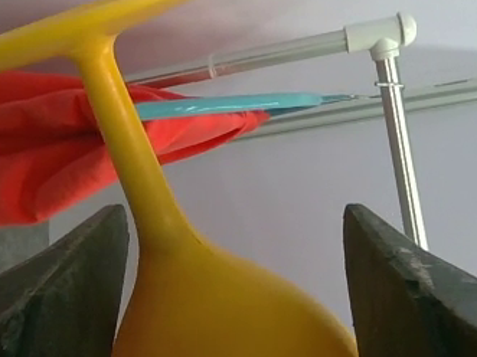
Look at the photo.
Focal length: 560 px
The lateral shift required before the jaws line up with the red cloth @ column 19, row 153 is 6.7 inches to the left.
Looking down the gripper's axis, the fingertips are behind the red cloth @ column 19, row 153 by 7.6 inches.
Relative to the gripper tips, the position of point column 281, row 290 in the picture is lower.
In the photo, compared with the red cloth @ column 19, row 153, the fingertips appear lower.
